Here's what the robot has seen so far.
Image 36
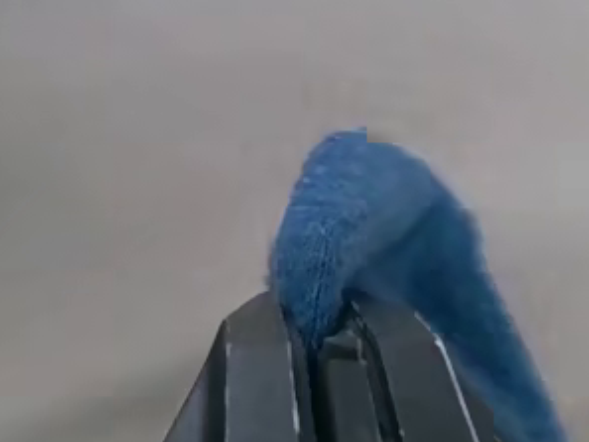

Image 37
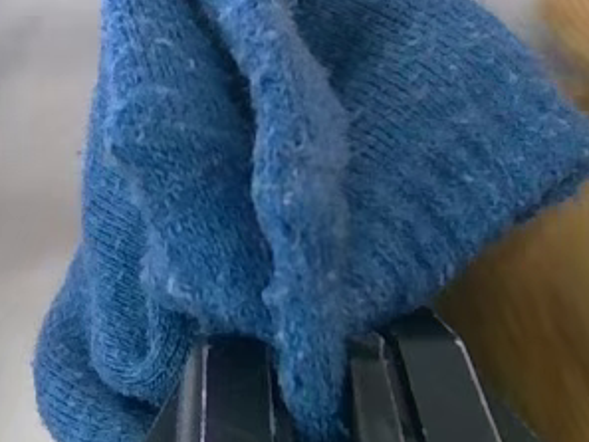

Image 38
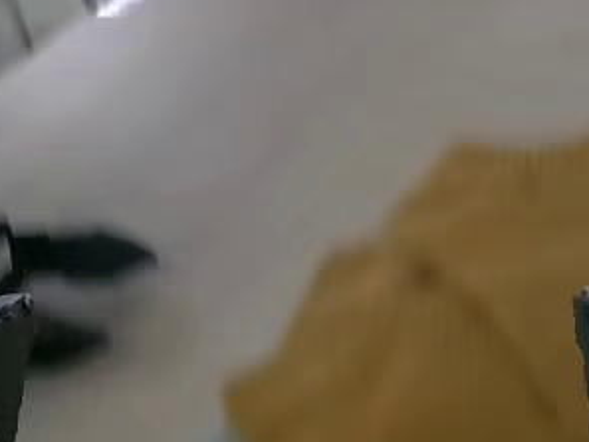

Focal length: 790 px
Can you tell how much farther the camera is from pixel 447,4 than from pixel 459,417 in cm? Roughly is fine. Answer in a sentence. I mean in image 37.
Relative to pixel 459,417, pixel 447,4 is further back by 3 cm.

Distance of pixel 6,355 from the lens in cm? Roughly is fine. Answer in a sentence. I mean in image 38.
Pixel 6,355 sits 9 cm from the camera.

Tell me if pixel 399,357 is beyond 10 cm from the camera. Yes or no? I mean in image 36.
no

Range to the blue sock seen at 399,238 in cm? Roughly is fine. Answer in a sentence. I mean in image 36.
The blue sock seen at 399,238 sits 11 cm from the camera.

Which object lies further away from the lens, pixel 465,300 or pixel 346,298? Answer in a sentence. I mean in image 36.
Between pixel 465,300 and pixel 346,298, the one lying at greater depth is pixel 465,300.

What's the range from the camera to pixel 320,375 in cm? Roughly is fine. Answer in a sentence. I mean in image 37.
The photo places pixel 320,375 at a depth of 7 cm.

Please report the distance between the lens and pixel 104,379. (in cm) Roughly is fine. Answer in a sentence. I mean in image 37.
In camera coordinates, pixel 104,379 has a depth of 10 cm.

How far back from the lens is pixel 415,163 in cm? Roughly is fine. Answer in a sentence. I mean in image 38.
From where the picture was taken, pixel 415,163 is about 33 cm away.

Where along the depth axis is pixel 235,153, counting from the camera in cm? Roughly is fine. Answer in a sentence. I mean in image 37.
The z-distance from the camera to pixel 235,153 is 8 cm.

